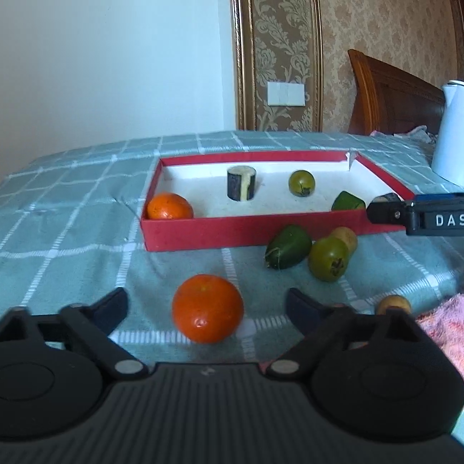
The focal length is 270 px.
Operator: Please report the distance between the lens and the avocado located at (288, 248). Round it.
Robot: That's 20 centimeters.
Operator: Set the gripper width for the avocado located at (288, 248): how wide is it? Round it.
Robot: About 3 centimeters.
